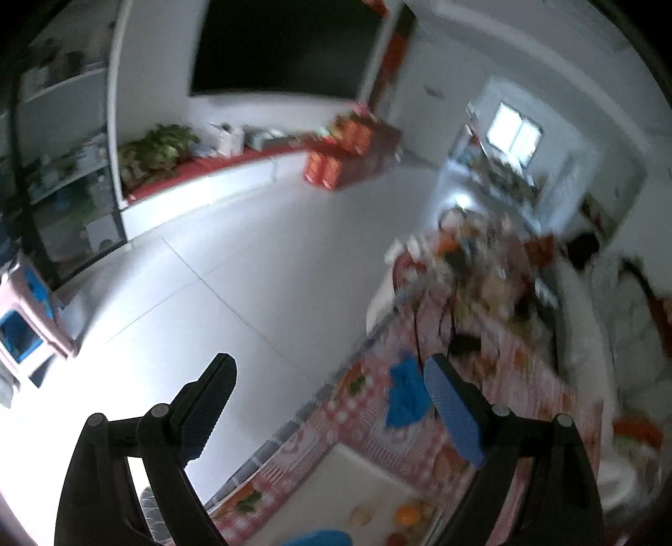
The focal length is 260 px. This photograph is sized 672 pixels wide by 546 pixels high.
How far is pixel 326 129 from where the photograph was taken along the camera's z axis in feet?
7.034

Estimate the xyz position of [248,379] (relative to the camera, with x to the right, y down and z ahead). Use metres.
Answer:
(-0.295, 0.338, 0.868)

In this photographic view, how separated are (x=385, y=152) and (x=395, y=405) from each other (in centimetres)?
259.0

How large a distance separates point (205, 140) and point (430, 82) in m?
3.924

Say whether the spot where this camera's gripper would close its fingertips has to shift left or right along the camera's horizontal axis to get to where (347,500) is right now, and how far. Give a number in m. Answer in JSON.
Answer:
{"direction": "right", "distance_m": 0.025}

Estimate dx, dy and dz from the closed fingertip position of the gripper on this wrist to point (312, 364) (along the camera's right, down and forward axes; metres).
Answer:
(-0.069, 0.271, 0.853)

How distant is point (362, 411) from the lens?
0.365 meters

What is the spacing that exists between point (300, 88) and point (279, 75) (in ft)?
0.895

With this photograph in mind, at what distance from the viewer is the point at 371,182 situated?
2.424 meters

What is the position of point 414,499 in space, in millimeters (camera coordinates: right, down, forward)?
(125, 315, 271)

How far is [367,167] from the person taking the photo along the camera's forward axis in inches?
89.25

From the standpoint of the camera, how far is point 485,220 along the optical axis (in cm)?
109.1

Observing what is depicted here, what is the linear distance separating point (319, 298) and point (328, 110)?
6.338ft

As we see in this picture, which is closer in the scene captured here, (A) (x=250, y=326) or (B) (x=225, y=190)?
(A) (x=250, y=326)

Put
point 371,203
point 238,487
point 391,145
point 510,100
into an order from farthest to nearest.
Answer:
1. point 510,100
2. point 391,145
3. point 371,203
4. point 238,487

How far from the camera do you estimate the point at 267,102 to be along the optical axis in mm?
1475

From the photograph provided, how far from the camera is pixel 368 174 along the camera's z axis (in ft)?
7.733

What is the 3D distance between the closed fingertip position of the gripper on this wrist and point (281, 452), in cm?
24.4

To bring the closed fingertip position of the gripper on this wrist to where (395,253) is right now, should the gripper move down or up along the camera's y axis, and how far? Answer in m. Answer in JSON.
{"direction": "up", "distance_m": 0.195}

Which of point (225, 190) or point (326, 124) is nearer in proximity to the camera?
point (225, 190)

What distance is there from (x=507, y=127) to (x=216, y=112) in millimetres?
5310

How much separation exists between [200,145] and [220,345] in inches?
46.31

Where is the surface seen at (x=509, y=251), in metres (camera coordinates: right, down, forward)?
(0.817, -0.160, 0.965)

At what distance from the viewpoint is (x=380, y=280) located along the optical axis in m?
1.434

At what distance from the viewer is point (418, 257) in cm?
99.9

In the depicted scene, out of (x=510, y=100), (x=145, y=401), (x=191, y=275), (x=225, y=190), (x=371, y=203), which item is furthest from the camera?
(x=510, y=100)
